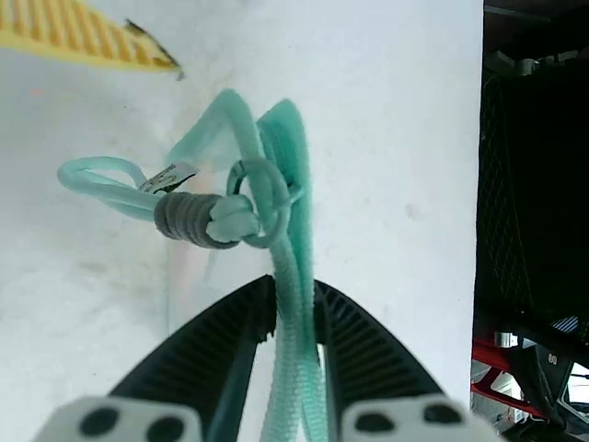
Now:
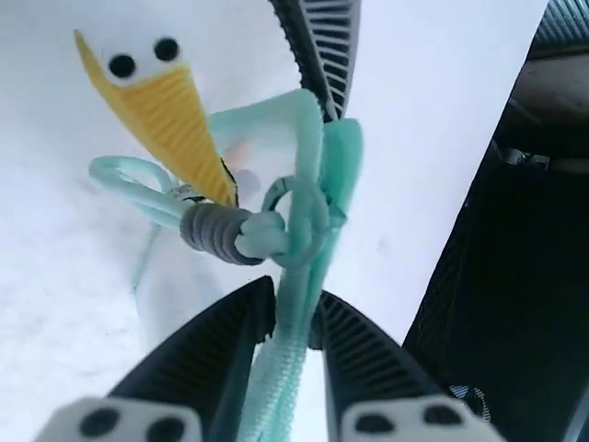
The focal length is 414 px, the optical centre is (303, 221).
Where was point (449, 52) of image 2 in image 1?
out of view
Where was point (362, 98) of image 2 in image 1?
[338, 50]
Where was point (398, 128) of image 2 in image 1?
[393, 63]
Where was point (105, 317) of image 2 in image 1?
hidden
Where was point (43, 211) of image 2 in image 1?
[75, 285]
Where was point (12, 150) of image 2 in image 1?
[24, 243]
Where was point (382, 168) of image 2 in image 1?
[393, 112]
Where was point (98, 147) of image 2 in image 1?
[97, 210]
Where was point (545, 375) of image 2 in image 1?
out of view
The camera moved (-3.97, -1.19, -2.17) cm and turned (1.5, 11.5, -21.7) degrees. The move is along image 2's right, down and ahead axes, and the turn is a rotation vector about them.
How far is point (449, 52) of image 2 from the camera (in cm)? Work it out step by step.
Match in image 1: out of view, so can't triangulate
Depth ≈ 38.2 cm
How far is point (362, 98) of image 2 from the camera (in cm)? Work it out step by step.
Match in image 1: (338, 50)
Lens distortion: small
Corrected for the turn = (338, 50) rotated by (-1.5, -11.5, 21.7) degrees = (314, 73)
Disparity in x = 314 - 362 = -48 px
Pixels from centre = 314 - 303 = 11 px
Depth = (focal length × move right - pixels from centre × move ahead) / disparity = (414 × (-3.97) - 11 × (-2.17)) / (-48) = (-1643.58 - (-23.87)) / (-48) = -1619.71 / (-48) = 33.7 cm
